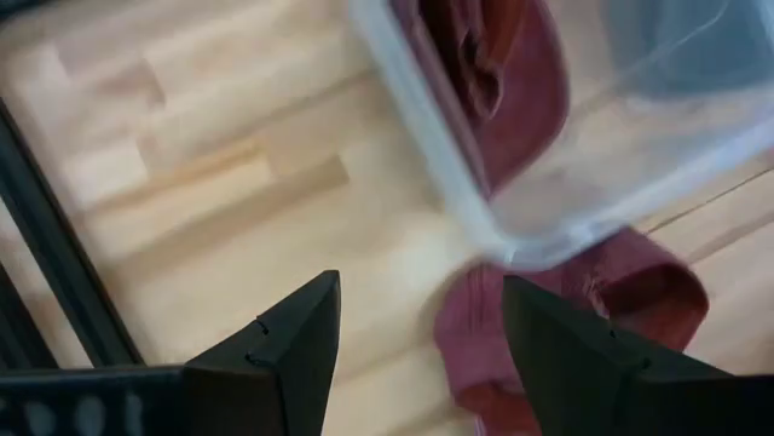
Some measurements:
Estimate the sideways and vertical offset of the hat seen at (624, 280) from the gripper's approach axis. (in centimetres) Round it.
Right: 17 centimeters, then down: 9 centimeters.
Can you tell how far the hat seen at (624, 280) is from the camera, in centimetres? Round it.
29 centimeters.
